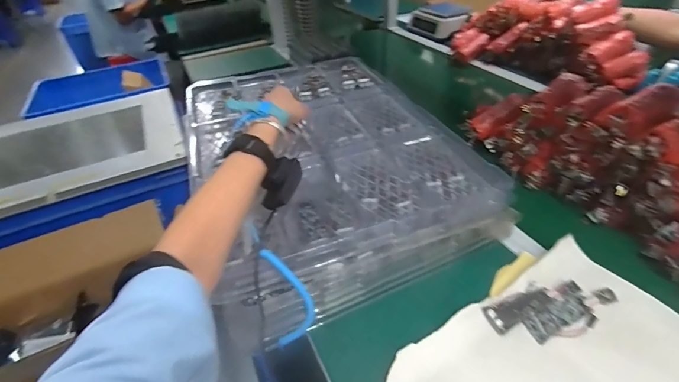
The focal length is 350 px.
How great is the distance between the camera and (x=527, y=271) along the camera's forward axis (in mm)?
444

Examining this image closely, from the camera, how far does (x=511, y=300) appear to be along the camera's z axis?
41.6 centimetres

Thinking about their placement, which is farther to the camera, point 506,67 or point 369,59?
point 369,59

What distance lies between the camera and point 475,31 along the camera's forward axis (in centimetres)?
107.0

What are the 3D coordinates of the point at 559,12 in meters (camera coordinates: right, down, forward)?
(0.550, -0.445, 0.878)

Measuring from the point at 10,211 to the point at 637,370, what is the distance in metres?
0.988

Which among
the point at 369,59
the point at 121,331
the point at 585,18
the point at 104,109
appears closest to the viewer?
the point at 121,331

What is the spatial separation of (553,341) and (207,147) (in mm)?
560

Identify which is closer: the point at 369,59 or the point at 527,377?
the point at 527,377

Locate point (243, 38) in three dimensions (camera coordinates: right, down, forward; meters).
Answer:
(-0.370, -0.586, 1.354)

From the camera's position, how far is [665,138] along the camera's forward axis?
1.379 feet

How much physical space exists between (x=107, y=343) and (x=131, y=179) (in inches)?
24.52

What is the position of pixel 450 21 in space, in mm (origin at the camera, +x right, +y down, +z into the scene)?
(369, -561, 1165)

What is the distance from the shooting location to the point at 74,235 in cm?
72.5

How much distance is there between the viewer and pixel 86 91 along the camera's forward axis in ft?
5.040

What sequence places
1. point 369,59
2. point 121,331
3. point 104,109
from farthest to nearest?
point 369,59, point 104,109, point 121,331

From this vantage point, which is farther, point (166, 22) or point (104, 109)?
point (166, 22)

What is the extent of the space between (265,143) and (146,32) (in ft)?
7.569

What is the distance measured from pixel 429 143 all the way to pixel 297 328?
34.8cm

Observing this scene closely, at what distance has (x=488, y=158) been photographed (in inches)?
27.39

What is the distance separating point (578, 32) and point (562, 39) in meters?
0.041

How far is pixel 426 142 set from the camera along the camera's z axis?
22.52 inches

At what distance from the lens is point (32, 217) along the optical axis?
696 mm
